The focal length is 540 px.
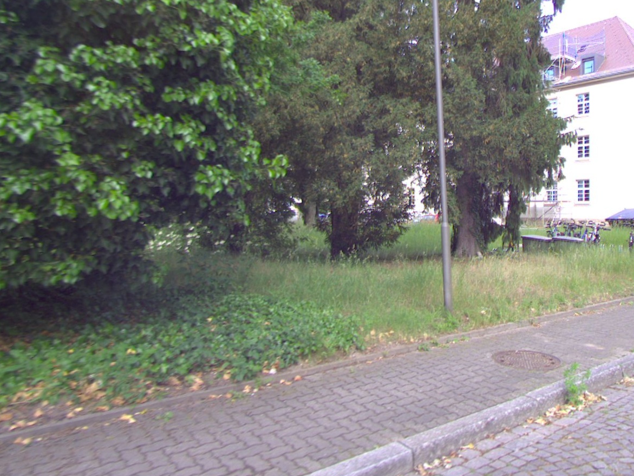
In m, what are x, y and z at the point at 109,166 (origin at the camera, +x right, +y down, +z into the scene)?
(-1.60, -0.54, 4.43)

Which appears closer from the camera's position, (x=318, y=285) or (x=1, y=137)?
(x=1, y=137)

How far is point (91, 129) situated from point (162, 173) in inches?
26.3

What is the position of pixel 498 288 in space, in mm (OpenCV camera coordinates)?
(2859, 771, 8187)

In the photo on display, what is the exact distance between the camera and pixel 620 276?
983 centimetres

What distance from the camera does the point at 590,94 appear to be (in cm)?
4066

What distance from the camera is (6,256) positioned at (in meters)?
4.44

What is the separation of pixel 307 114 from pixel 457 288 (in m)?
4.11

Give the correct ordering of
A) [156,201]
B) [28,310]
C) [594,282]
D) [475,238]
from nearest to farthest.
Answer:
[156,201] → [28,310] → [594,282] → [475,238]

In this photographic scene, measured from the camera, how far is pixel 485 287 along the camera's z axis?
309 inches

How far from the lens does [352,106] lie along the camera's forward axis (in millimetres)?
11252

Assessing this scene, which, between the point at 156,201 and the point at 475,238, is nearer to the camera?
the point at 156,201

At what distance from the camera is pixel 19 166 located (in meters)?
4.00

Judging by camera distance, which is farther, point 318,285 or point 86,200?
point 318,285

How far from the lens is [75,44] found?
12.5 feet

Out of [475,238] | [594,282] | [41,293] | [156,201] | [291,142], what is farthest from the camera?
[475,238]

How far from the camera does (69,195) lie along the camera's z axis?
4216 mm

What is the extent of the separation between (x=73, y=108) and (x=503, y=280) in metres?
6.65

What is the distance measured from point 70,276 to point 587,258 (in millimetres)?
9447

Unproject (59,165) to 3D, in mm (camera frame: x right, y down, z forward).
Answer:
(-1744, -491, 3942)

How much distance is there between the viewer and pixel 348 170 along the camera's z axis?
1108 cm

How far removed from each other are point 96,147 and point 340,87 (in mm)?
5477

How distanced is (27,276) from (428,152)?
803cm
